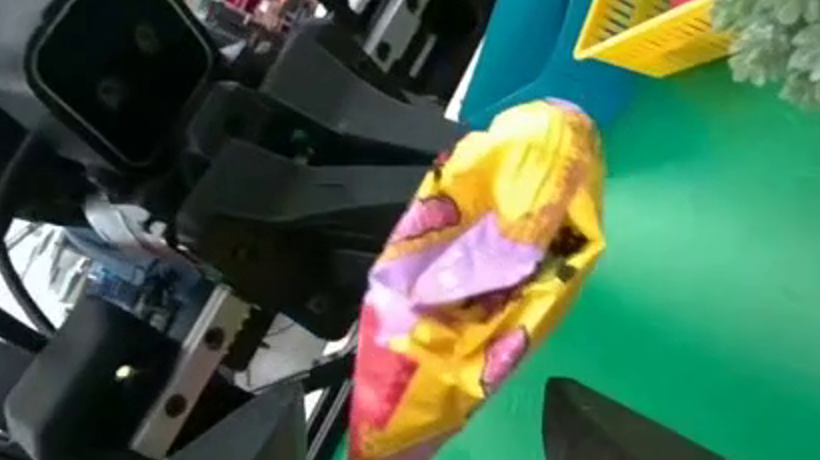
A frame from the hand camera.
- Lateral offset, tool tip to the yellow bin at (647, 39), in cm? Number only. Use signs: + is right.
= +13.9
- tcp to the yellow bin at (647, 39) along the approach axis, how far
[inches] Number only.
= 11.5
